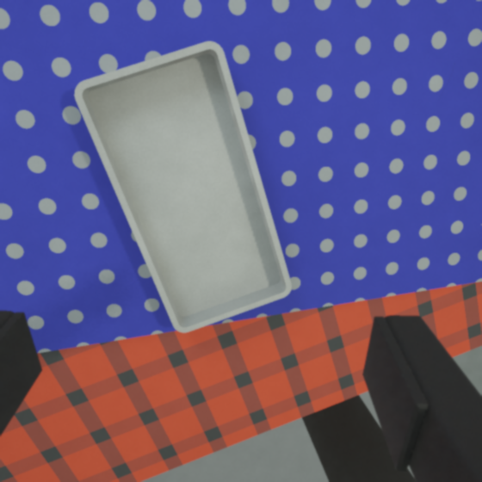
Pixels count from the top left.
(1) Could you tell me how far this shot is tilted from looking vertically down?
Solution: 20 deg
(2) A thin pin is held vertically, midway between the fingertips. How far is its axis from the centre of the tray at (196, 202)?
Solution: 13 mm
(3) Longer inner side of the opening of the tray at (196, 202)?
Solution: 121 mm
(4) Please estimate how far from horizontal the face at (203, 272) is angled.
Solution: 0 deg
